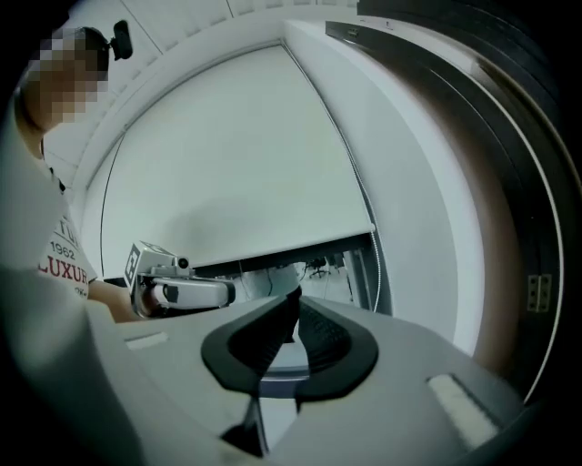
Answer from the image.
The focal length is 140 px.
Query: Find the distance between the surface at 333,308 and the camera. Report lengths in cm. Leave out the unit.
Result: 8.2
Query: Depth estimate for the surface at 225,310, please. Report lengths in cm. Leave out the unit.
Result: 7.2
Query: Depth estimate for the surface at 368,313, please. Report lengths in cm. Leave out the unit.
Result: 6.9
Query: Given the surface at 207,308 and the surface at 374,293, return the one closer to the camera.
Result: surface at 207,308
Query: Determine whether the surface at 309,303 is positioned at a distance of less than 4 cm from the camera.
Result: Nope.
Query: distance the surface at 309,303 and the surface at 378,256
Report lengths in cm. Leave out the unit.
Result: 32.4
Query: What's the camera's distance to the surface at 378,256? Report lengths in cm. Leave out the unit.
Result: 33.2
